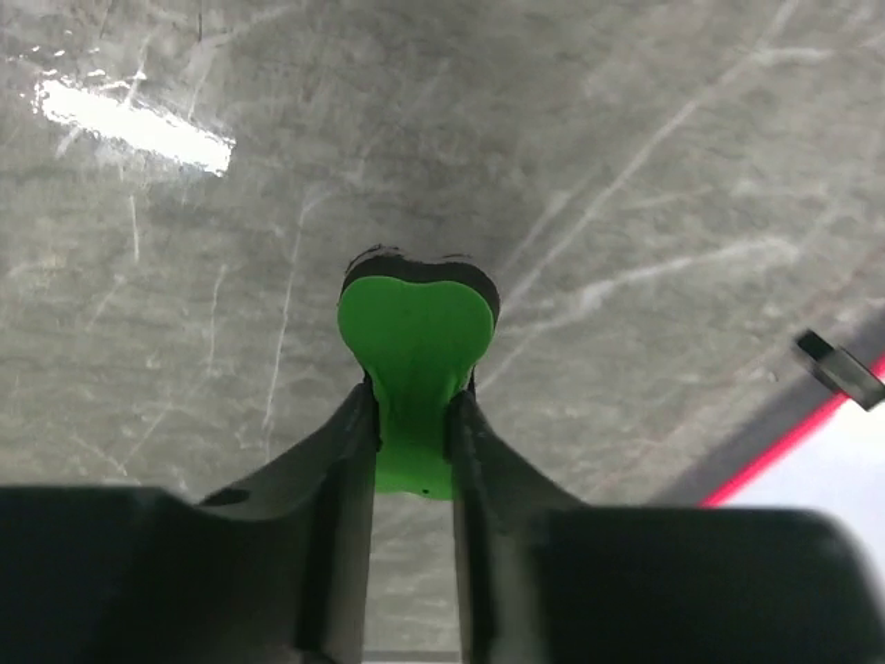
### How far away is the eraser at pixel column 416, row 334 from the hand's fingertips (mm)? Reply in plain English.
Distance is 33 millimeters.

